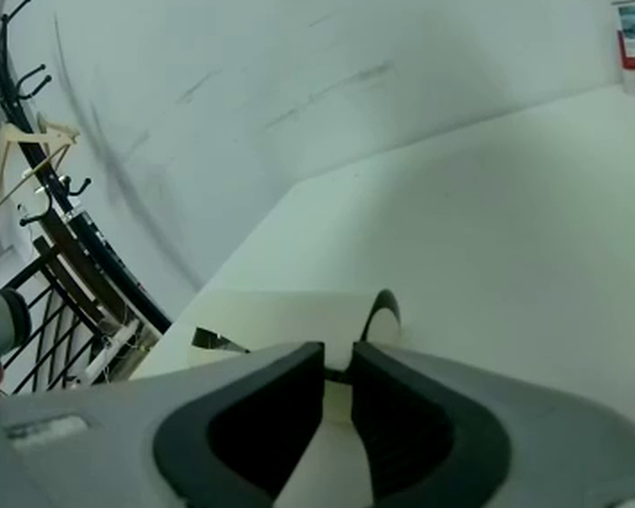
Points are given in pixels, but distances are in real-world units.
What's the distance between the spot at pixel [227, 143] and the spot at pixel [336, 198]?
About 33.5 cm
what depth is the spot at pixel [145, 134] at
About 64.4 cm
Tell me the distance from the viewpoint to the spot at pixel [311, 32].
About 35.8 cm
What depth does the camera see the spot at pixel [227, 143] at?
About 56.5 cm
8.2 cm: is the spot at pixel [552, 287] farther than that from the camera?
Yes
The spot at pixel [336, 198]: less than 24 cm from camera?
No
